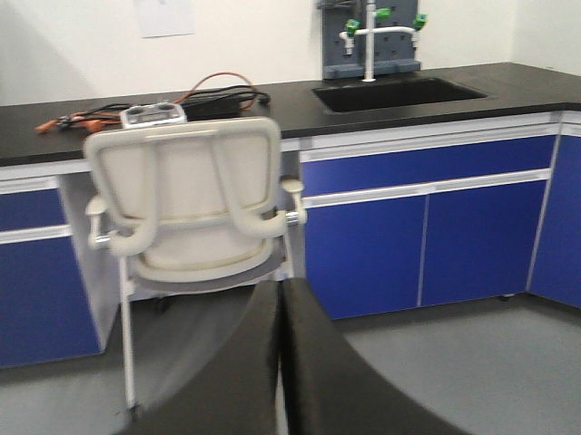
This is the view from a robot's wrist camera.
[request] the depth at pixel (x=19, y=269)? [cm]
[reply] 127.1cm
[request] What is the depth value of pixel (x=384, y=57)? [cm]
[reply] 181.2cm
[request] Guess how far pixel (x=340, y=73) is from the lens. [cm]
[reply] 181.3cm
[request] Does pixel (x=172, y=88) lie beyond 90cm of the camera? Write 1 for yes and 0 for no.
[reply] 1
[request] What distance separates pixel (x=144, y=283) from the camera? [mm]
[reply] 1210mm
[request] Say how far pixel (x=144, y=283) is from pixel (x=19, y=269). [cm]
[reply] 37.9cm
